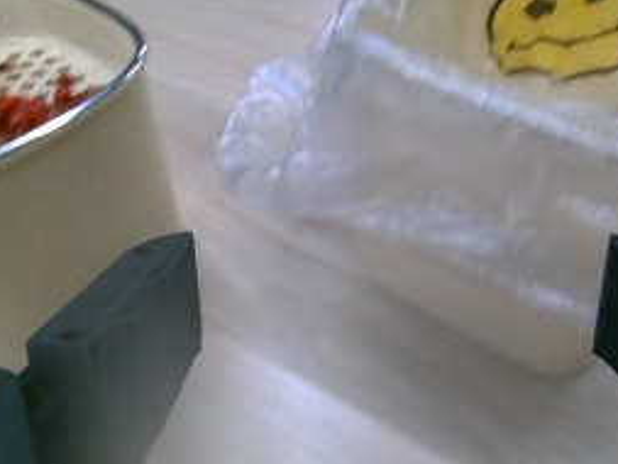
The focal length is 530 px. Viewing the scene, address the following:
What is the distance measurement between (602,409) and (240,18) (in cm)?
44.4

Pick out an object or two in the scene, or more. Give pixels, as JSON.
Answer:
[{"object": "clear plastic bag", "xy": [299, 145]}]

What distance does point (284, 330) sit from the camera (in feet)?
0.942

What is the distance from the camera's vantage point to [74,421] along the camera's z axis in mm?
67

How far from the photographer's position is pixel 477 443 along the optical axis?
0.241m

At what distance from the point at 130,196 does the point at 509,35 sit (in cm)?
21.7

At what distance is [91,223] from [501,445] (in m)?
0.210

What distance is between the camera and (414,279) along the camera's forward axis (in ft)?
0.939

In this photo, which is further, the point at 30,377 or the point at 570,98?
the point at 570,98

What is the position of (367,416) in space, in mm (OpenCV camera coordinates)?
(29, 89, 254)

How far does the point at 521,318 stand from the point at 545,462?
6.6 cm

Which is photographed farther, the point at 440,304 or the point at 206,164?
the point at 206,164

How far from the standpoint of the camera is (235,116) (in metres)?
0.402

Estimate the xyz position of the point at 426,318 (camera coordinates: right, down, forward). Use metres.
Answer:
(0.064, 0.047, 0.286)

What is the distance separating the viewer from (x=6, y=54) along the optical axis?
275 millimetres

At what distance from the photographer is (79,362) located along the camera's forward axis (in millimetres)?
65

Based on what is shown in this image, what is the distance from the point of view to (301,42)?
47.9 cm

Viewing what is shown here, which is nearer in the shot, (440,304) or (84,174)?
(84,174)
